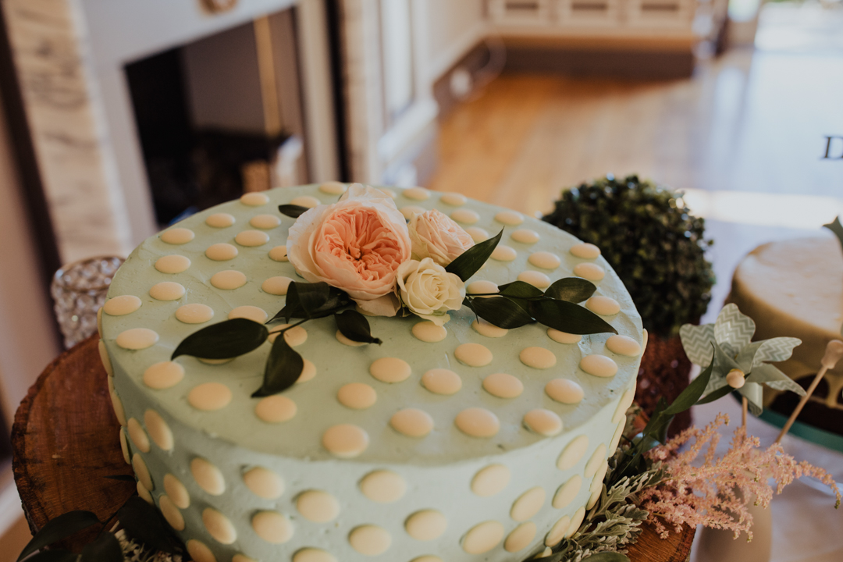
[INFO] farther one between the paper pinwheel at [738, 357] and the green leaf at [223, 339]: paper pinwheel
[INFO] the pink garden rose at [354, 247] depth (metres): 0.518
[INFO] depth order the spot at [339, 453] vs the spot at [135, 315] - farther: spot at [135, 315]
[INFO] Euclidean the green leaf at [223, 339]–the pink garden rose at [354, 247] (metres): 0.087
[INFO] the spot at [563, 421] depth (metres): 0.490
